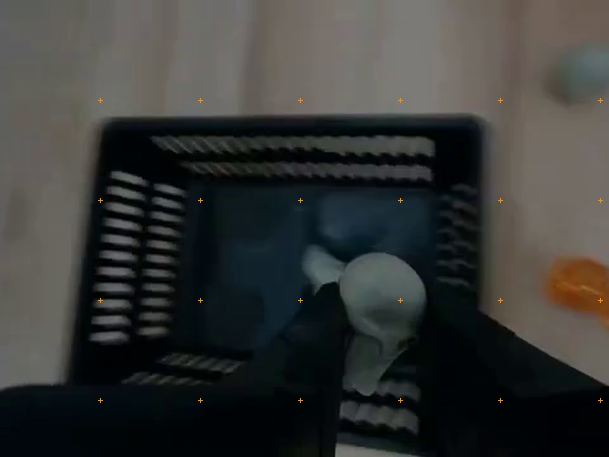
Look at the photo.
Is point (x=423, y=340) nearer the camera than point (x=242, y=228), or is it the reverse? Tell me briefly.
Point (x=423, y=340), I think.
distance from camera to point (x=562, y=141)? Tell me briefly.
Approximately 17.3 cm.
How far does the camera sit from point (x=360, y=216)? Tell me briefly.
I'd say 19.4 cm.
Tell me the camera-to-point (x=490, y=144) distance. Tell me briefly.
The depth is 18.2 cm.
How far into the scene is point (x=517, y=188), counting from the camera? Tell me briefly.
The depth is 17.6 cm.
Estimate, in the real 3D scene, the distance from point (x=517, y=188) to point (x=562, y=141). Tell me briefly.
About 2.9 cm.
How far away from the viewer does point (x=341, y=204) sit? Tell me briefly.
It's 19.8 cm away.
